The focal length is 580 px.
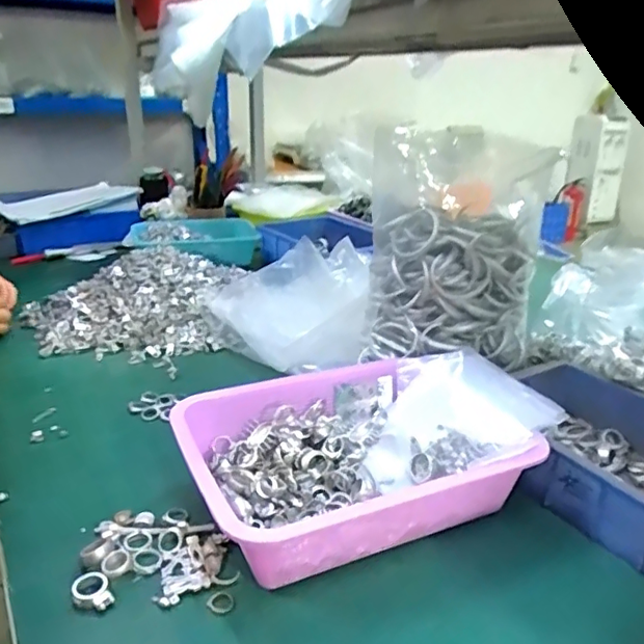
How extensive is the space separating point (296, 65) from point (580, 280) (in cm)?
65.5

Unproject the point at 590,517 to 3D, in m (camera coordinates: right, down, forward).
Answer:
(0.240, 0.175, 0.520)

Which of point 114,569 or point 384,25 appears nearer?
point 114,569

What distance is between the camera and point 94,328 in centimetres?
88.3

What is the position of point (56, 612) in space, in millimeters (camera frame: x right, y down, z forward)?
(-194, 212, 426)

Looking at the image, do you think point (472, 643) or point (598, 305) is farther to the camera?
point (598, 305)

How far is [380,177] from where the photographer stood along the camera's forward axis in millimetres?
771

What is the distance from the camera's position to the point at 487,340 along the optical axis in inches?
27.73

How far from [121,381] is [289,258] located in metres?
0.28

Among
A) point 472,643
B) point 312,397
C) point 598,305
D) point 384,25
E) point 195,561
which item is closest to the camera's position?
point 472,643

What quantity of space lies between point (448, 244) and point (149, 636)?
1.619 ft

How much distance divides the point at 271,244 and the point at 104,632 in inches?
37.79

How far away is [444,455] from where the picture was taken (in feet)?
1.78

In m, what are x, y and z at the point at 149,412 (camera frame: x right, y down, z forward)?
(-0.207, 0.109, 0.699)

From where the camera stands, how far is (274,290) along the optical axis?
0.90m

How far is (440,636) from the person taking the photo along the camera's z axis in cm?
42.3

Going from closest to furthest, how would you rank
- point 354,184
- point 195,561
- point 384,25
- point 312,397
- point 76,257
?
point 195,561 → point 312,397 → point 384,25 → point 76,257 → point 354,184

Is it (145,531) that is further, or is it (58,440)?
(58,440)

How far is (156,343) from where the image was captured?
873mm

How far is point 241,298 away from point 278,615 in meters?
0.57

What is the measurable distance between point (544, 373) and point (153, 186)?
3.376 feet

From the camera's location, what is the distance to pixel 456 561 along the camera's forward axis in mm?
493

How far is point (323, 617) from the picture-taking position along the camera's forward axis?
43.3cm
